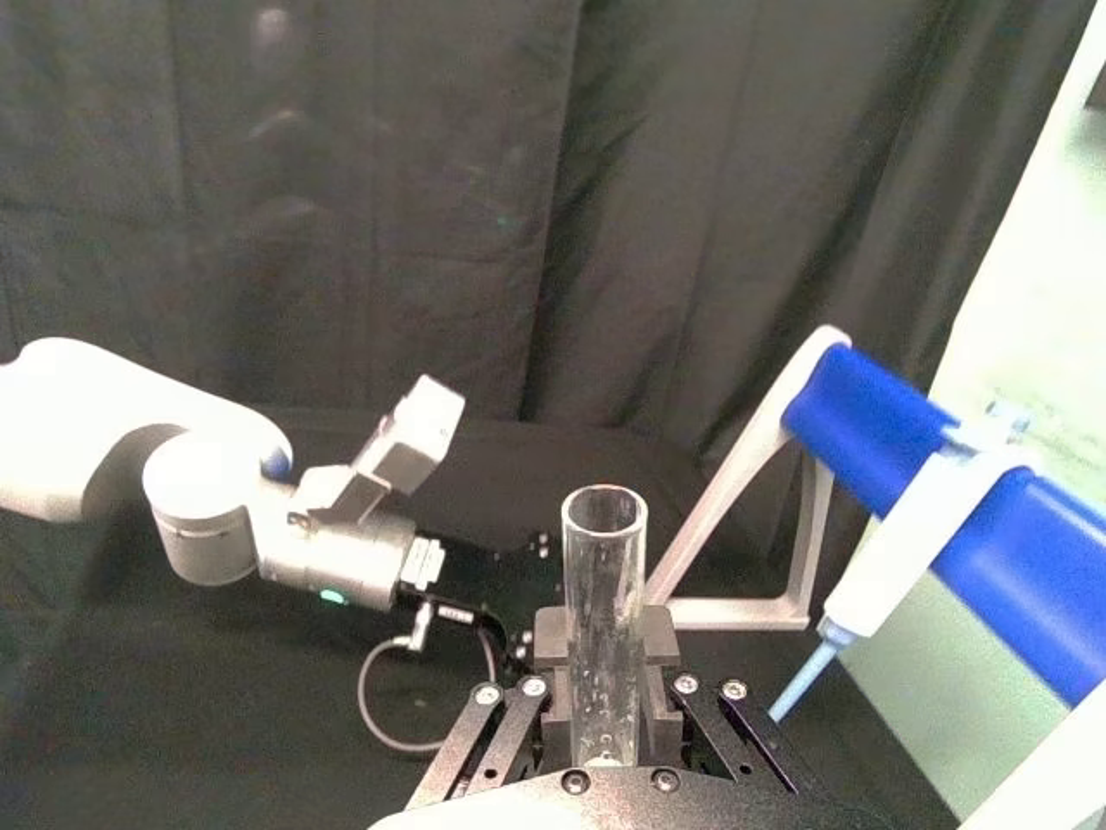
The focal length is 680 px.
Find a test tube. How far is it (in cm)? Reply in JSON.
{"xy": [605, 517], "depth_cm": 15.7}
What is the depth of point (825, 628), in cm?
37.0
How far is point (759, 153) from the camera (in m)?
0.729
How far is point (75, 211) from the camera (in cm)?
67.2
